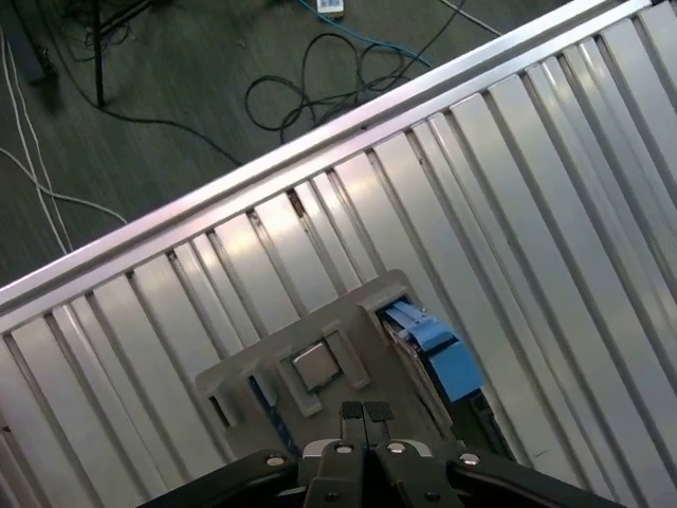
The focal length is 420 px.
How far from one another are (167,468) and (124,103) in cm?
113.1

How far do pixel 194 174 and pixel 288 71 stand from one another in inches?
15.87

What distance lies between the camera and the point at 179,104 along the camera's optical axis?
3.927 ft

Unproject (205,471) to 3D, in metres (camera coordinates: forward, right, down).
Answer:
(0.372, -0.116, 0.190)

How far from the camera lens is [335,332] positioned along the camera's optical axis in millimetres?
361

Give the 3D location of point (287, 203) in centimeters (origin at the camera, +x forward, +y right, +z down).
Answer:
(37.5, -4.3, -4.9)

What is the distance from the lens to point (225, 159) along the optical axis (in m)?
1.204

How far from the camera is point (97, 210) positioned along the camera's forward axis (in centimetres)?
119.1

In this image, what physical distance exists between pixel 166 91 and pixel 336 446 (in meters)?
1.298

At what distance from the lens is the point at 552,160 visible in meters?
0.385

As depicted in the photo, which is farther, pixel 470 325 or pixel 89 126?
pixel 89 126

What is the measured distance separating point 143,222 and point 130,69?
1053 mm

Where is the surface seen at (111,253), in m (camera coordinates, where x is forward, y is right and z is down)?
(0.370, -0.199, -0.005)

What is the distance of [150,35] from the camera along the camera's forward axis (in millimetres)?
1190

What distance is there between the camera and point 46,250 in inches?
46.84

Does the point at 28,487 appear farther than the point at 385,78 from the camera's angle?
No

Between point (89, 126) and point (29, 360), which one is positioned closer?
point (29, 360)

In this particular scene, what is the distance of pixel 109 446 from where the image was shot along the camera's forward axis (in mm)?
369

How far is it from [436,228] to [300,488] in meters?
0.306

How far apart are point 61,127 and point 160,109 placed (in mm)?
285

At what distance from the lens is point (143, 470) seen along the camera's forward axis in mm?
370
